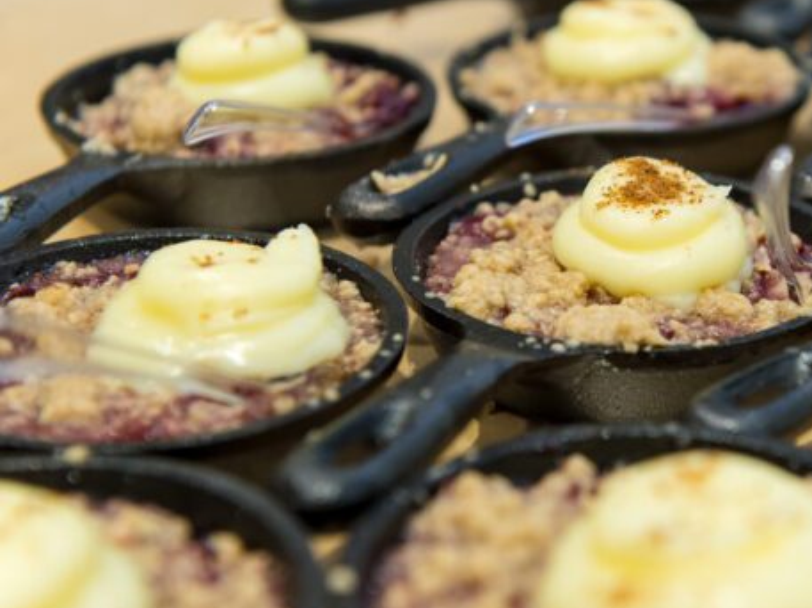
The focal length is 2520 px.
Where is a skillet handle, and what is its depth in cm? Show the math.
Pixel: (391, 432)
Edges: (286, 502), (526, 356)
Size in pixels = √((526 − 286)² + (502 − 356)²) = 281 px
True size ≈ 5.0 cm
Depth = focal length × true size / size in pixels = 2520 × 5.0 / 281 = 44.8 cm
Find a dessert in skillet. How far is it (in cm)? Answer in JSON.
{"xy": [624, 264], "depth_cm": 51.6}
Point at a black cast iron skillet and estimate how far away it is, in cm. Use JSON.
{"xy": [530, 363], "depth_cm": 48.5}
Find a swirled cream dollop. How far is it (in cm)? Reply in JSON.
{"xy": [708, 569], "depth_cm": 39.6}
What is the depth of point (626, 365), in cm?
49.0
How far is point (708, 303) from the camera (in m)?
0.514
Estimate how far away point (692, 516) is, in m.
0.407
